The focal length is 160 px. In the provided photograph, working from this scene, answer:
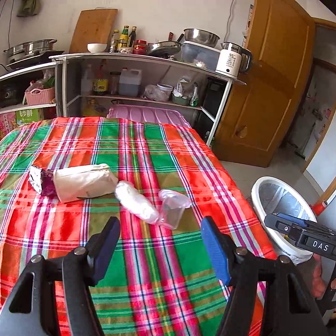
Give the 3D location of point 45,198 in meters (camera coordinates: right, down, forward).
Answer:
(-0.180, 0.043, 0.180)

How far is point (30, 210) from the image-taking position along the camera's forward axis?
15.5cm

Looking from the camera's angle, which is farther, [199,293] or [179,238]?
[179,238]

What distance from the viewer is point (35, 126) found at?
0.310 metres

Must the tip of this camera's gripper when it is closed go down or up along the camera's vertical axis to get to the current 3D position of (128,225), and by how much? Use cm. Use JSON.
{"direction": "down", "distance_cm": 3.1}

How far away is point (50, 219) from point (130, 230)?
0.110 metres

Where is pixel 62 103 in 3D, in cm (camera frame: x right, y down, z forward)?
(-63.1, -40.5, 75.3)

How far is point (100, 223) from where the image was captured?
181 millimetres

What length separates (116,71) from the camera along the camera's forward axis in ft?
3.255

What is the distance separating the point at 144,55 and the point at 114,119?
0.552m

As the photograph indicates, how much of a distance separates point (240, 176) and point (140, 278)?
1.324 meters

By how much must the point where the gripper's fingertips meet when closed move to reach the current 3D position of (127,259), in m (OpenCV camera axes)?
(-0.038, 0.060, 0.027)

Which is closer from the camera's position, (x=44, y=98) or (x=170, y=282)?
(x=170, y=282)

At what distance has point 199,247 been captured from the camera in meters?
0.187

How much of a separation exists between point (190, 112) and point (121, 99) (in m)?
0.609

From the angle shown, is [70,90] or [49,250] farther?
[70,90]

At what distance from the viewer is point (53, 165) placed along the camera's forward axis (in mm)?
235

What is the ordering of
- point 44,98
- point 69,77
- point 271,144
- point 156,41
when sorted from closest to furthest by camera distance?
point 44,98
point 69,77
point 156,41
point 271,144

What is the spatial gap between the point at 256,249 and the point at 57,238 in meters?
0.280

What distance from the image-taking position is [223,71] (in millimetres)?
795

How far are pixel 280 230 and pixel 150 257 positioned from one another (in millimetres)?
167

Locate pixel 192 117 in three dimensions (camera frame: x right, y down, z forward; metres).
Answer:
(0.228, -0.468, 1.395)

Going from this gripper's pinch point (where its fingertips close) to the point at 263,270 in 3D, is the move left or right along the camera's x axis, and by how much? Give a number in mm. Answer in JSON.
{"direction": "right", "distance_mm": 57}

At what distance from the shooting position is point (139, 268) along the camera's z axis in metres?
0.148

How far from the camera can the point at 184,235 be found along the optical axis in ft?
0.646

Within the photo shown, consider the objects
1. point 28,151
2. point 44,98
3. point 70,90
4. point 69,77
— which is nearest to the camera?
point 28,151

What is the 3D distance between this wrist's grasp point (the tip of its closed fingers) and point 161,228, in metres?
0.080
